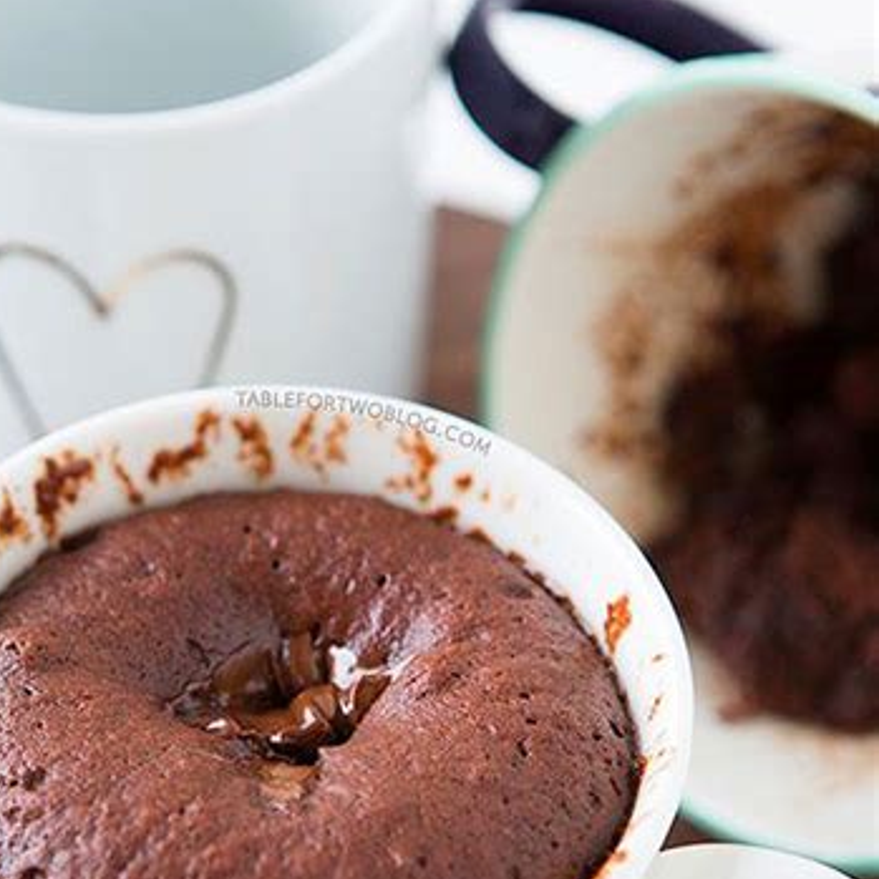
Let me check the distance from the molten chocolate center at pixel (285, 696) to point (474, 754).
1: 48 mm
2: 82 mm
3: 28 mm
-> 3: 28 mm
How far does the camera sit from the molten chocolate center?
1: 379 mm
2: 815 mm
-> 1: 379 mm
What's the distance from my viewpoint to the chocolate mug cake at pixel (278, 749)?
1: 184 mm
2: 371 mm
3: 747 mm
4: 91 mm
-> 2: 371 mm
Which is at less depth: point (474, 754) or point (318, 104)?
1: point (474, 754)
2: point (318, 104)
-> 1: point (474, 754)
